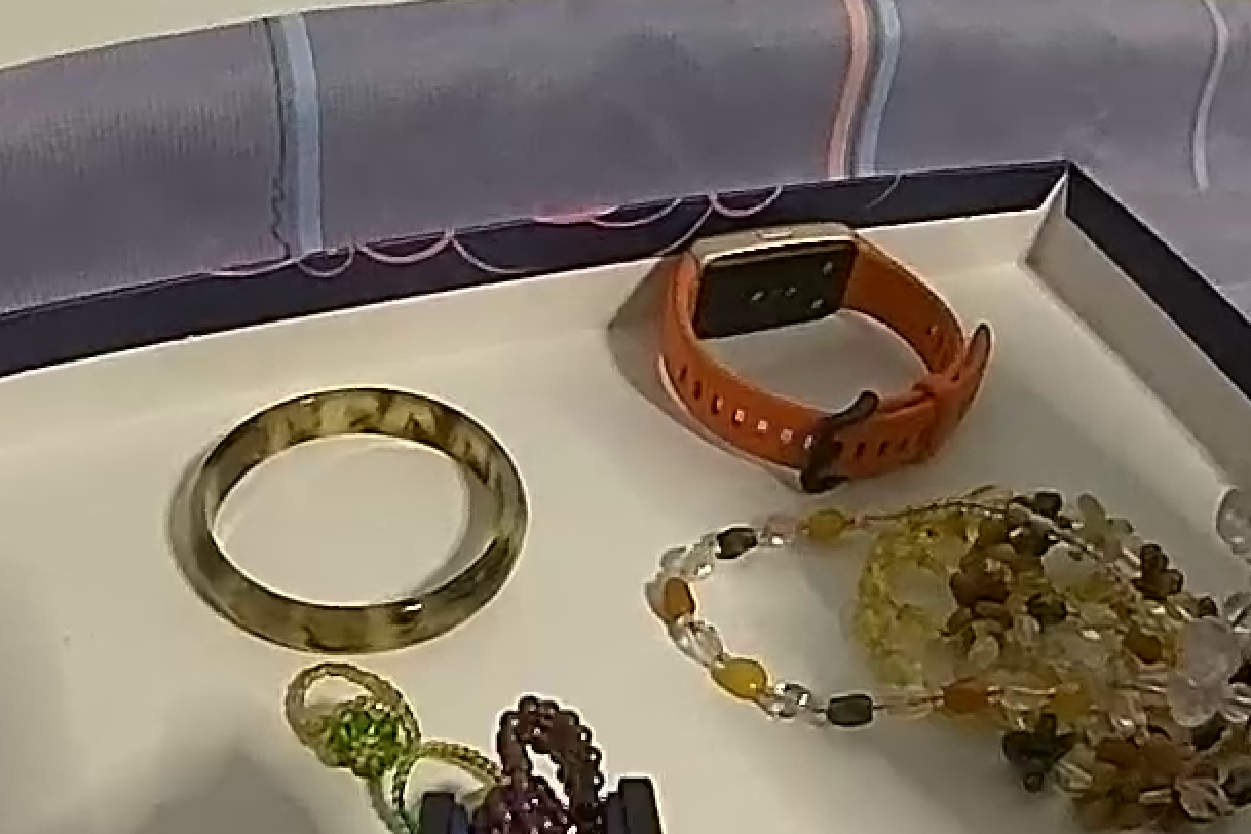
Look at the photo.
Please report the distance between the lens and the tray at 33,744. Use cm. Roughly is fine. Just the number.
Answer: 20
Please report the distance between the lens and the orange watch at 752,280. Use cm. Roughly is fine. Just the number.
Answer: 27
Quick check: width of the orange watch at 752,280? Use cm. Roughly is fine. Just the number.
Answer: 7
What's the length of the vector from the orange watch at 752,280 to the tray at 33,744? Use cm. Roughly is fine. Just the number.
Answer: 18
